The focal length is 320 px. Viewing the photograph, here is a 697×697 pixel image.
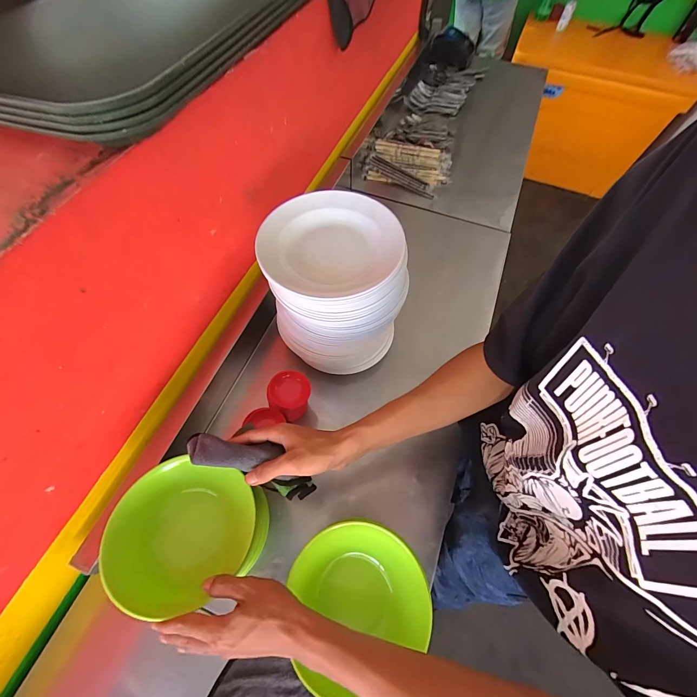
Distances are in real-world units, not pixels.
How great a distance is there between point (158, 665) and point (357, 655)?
1.276 feet

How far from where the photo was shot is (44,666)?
1.543 ft

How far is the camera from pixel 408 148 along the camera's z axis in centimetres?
103.2

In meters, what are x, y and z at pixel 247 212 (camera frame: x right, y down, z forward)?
(-0.182, -0.244, 0.573)

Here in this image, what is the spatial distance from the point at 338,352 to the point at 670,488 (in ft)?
1.43

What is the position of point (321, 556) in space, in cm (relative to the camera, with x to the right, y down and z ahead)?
(-3.5, 27.2, 41.8)

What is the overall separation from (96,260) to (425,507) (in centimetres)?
75.7

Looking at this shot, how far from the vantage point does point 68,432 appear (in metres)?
0.40

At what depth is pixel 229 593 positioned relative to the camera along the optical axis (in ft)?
1.11

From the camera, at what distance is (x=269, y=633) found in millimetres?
306

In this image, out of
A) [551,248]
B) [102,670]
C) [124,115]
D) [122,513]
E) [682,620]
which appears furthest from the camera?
[551,248]

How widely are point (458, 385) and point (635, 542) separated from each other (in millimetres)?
205

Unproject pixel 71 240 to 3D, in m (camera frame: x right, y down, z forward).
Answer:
(-0.282, -0.110, 0.325)

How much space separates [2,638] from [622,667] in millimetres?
689

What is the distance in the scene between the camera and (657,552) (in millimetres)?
208

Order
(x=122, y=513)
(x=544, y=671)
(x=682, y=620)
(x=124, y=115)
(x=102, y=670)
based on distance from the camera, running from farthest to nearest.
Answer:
(x=544, y=671) > (x=102, y=670) > (x=122, y=513) > (x=124, y=115) > (x=682, y=620)

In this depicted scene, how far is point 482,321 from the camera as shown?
0.76 m

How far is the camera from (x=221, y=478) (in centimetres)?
46.2

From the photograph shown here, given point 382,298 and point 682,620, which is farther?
point 382,298

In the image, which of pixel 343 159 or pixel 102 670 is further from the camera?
pixel 343 159

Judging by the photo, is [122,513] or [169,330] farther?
[169,330]

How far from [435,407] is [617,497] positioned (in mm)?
190

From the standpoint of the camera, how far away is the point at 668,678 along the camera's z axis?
0.654ft
